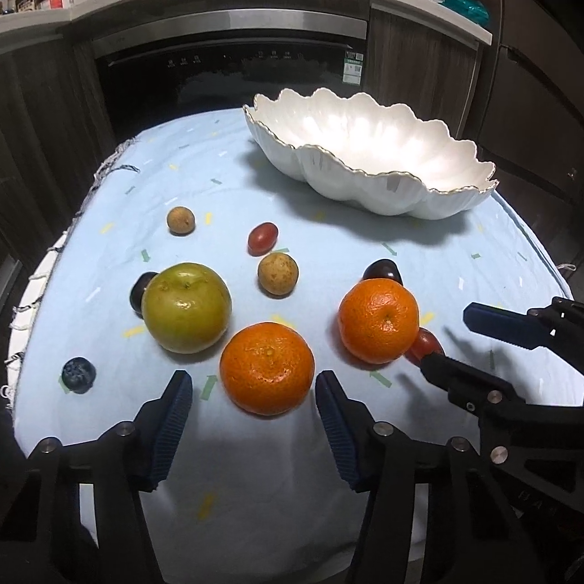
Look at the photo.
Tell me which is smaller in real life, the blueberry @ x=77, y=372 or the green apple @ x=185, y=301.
the blueberry

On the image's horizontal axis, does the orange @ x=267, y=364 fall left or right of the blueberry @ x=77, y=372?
right

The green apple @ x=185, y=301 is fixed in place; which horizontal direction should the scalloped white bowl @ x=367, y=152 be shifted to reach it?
left

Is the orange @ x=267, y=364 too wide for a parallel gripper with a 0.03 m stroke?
yes

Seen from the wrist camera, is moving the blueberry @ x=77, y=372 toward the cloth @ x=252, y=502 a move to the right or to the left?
right

